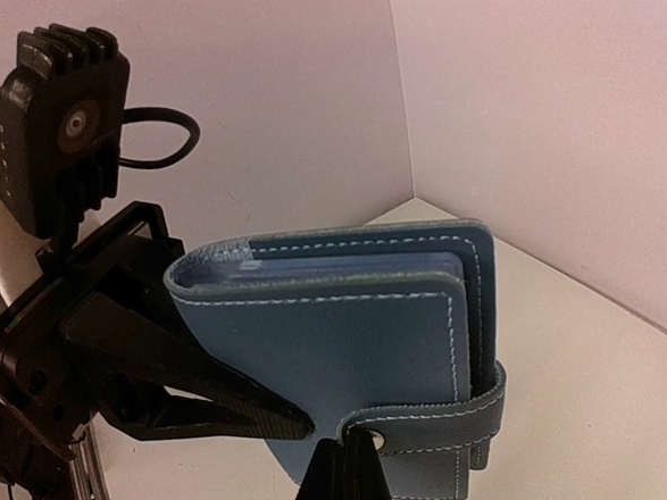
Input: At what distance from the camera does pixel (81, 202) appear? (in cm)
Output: 9.4cm
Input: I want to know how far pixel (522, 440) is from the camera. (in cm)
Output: 35.4cm
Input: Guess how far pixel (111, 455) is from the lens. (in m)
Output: 0.418m
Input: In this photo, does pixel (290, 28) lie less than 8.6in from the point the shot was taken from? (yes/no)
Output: no
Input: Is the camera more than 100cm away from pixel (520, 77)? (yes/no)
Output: no
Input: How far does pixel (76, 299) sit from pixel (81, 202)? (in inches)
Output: 1.3in
